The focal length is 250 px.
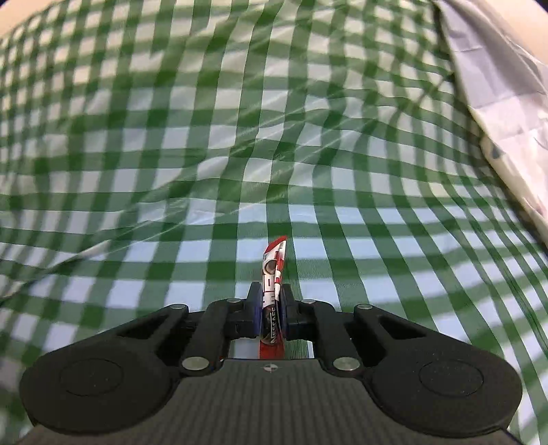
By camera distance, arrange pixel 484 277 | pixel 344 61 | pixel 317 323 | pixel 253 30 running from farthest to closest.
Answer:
1. pixel 344 61
2. pixel 253 30
3. pixel 484 277
4. pixel 317 323

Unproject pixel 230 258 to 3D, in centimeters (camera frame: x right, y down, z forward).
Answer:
(-3.9, 2.9, 24.4)

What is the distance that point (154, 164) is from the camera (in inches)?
10.98

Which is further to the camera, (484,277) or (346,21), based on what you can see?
(346,21)

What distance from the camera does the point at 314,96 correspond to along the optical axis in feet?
1.006

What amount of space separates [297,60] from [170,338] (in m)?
0.356

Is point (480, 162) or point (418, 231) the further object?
point (480, 162)

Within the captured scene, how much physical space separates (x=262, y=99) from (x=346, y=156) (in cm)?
13.5

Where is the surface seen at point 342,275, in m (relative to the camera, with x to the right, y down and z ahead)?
(0.066, 0.043, 0.230)

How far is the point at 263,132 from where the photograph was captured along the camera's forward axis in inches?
11.65

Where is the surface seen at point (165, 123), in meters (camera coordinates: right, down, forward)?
(-0.134, -0.132, 0.283)

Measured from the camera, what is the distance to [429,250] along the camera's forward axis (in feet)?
0.840

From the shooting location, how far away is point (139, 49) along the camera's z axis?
0.925 ft

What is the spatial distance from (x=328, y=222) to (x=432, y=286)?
138mm

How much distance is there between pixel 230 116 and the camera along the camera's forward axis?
293 millimetres

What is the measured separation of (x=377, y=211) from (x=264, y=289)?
0.785ft

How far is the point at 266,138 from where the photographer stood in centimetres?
29.6

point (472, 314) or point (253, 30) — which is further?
point (253, 30)

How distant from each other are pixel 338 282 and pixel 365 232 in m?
0.087

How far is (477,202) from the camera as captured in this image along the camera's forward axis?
0.330 metres

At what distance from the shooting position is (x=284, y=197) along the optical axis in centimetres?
31.2

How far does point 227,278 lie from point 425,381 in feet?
0.646

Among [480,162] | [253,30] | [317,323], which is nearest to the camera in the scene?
[317,323]
